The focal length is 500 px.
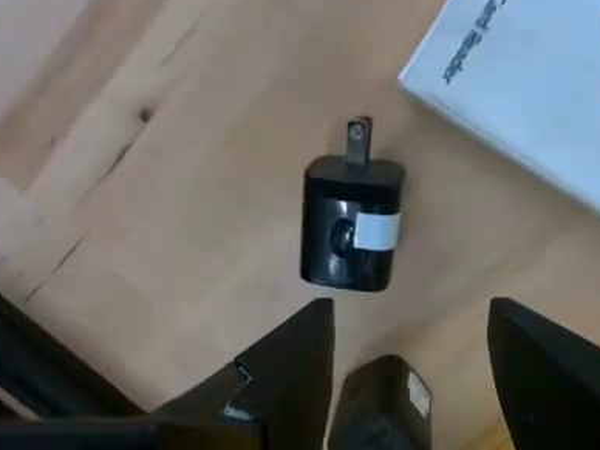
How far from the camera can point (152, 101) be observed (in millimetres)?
199

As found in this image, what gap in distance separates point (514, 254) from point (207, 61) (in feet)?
0.440

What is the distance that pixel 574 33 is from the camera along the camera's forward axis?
13.9 cm

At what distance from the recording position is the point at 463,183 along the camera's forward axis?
0.179 meters

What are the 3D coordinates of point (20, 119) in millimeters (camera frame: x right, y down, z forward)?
(-108, -41, 215)

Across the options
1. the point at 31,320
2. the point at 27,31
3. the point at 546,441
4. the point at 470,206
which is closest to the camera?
the point at 546,441

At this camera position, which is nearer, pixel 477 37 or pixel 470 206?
pixel 477 37

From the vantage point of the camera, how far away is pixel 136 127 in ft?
0.670

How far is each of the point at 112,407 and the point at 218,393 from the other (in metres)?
0.207

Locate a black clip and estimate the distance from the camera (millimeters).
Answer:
[354, 232], 159 millimeters

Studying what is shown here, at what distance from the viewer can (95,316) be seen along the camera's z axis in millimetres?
241

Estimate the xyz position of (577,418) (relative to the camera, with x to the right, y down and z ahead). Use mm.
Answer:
(38, 27, 63)

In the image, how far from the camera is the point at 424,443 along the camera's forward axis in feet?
0.594

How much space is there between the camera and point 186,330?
0.232 metres

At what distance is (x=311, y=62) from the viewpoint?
0.179m

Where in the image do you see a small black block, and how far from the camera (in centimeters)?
(379, 438), 17.8 centimeters

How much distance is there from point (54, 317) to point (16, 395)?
0.134 feet

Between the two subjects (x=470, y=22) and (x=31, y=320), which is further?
(x=31, y=320)

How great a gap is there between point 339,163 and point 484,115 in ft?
0.162
